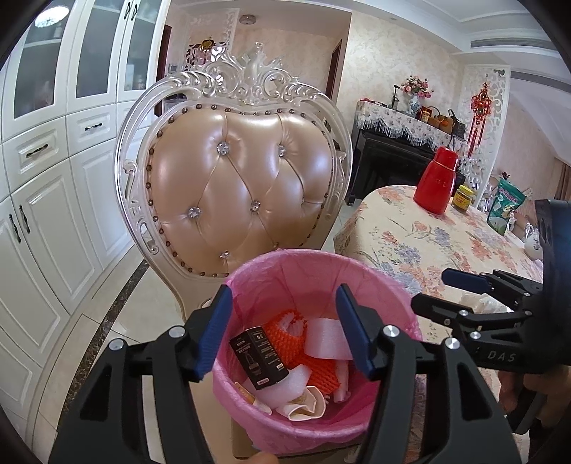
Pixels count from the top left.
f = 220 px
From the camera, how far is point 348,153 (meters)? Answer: About 0.52 m.
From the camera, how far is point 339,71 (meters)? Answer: About 2.19 m.
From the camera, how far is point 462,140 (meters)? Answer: About 1.95 m.
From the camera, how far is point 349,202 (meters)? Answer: About 2.49 m.
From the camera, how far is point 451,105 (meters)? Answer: About 1.97 m.
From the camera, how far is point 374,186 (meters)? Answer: About 2.38 m.
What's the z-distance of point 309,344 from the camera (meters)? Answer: About 0.30 m.
